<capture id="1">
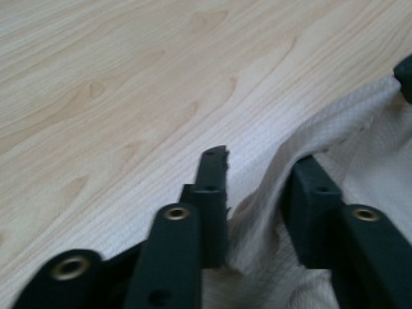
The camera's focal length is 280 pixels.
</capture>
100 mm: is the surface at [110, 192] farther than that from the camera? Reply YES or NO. YES
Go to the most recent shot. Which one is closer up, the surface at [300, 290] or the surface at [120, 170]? the surface at [300, 290]
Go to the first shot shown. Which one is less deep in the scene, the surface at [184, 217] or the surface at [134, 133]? the surface at [184, 217]
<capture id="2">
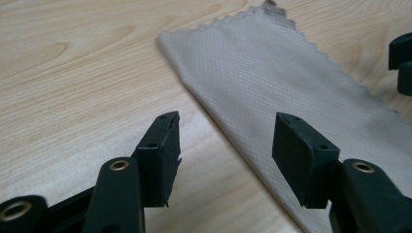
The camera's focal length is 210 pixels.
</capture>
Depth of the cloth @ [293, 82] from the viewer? 162 mm
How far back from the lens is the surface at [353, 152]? 139 mm
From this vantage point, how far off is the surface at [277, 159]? 91 mm
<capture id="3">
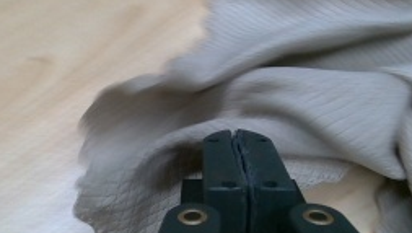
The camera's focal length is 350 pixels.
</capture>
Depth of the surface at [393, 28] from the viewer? 150 mm
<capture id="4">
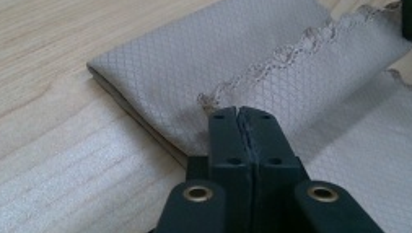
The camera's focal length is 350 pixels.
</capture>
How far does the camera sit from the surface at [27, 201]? 115 mm
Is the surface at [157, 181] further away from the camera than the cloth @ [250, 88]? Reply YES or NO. YES
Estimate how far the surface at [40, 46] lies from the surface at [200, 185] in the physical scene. 113 mm
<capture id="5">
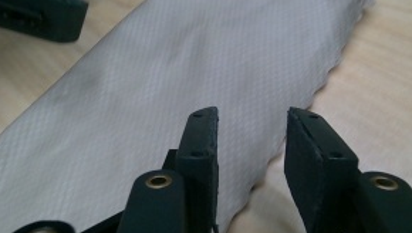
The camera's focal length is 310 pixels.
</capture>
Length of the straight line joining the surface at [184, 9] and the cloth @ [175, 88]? 62 mm
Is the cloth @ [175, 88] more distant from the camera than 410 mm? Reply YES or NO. NO
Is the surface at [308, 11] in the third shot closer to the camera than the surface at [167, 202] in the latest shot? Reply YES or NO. NO
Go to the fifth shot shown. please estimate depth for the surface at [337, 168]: 70 mm
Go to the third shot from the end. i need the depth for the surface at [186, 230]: 66 mm
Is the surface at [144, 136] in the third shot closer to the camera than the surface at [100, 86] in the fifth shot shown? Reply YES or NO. YES
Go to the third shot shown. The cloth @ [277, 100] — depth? 126 mm
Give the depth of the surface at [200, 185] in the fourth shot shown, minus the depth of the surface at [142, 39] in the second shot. -90 mm
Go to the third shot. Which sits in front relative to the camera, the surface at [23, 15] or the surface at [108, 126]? the surface at [108, 126]
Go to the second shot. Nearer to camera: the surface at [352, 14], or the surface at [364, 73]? the surface at [364, 73]
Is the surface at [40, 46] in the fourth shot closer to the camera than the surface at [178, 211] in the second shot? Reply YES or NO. NO
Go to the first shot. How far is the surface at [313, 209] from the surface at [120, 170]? 125 mm
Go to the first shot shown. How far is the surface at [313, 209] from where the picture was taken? 73 mm
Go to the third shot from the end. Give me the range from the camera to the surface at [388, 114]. 122 mm
